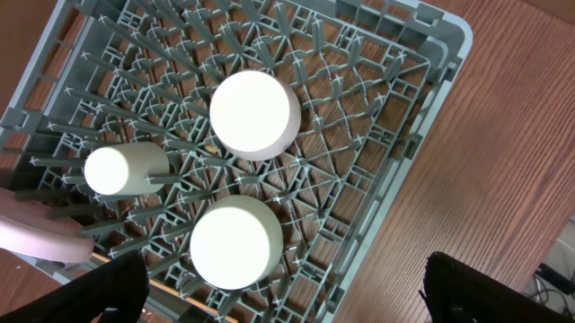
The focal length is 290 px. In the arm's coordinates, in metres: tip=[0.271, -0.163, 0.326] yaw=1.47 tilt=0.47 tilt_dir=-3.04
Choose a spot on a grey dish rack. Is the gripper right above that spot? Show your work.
Grey dish rack: pixel (368, 56)
Going straight down, the gripper lands at: (308, 191)
Offset right in the picture: about 0.086 m
Offset up in the picture: about 0.194 m
Picture right, in the arm's axes = (cos(yaw), sin(yaw)) = (cos(1.47), sin(1.47)) = (0.101, 0.995)
Picture up, in the arm's axes = (-sin(yaw), cos(yaw)) = (-0.995, 0.101)
Move = offset right * picture right + offset up * picture up = 0.086 * (0.101, 0.995) + 0.194 * (-0.995, 0.101) = (-0.184, 0.105) m
Target = tip + move = (0.271, -0.163) + (-0.184, 0.105) = (0.087, -0.058) m
Distance to move = sqrt((-0.184)^2 + 0.105^2) = 0.212 m
Lined up (within 0.02 m)? 0.212 >= 0.02, so no
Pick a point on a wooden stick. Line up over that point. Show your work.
Wooden stick: pixel (156, 283)
Going straight down, the gripper lands at: (308, 191)
Offset right in the picture: about -0.218 m
Offset up in the picture: about -0.136 m
Picture right, in the arm's axes = (cos(yaw), sin(yaw)) = (cos(1.47), sin(1.47)) = (0.101, 0.995)
Picture up, in the arm's axes = (-sin(yaw), cos(yaw)) = (-0.995, 0.101)
Move = offset right * picture right + offset up * picture up = -0.218 * (0.101, 0.995) + (-0.136) * (-0.995, 0.101) = (0.113, -0.231) m
Target = tip + move = (0.271, -0.163) + (0.113, -0.231) = (0.384, -0.394) m
Distance to move = sqrt(0.113^2 + (-0.231)^2) = 0.257 m
Already lined up (within 0.02 m)? 0.257 >= 0.02, so no
